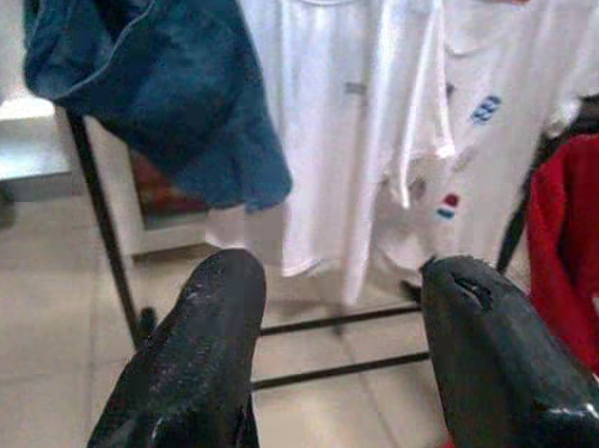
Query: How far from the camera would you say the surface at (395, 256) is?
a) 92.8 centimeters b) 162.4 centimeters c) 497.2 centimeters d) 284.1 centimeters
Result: a)
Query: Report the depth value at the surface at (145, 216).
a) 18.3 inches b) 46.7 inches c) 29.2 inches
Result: b)
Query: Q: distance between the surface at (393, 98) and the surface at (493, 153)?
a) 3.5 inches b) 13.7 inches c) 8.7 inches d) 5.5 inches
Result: c)
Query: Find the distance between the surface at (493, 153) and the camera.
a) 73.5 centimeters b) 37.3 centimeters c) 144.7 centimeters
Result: a)
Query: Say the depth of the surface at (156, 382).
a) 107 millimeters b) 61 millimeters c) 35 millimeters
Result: b)
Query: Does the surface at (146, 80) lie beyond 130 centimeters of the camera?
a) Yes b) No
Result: b)
